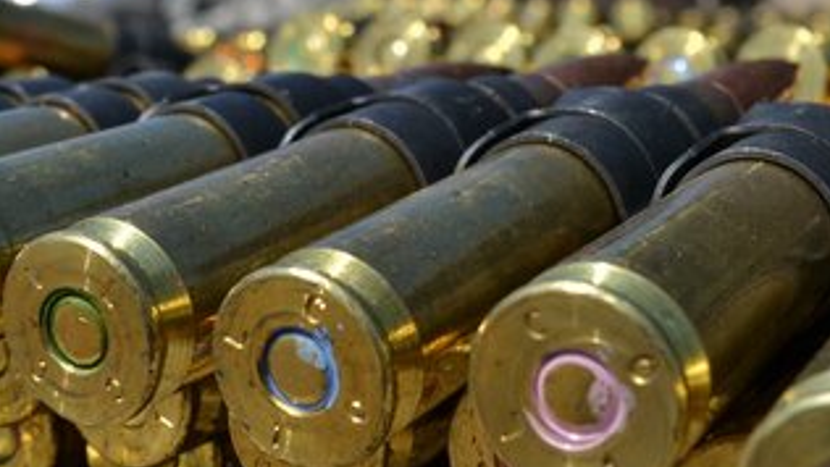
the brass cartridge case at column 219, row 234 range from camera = 29 centimetres
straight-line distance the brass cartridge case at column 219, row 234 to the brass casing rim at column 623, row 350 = 5 centimetres
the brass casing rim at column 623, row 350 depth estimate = 27 centimetres
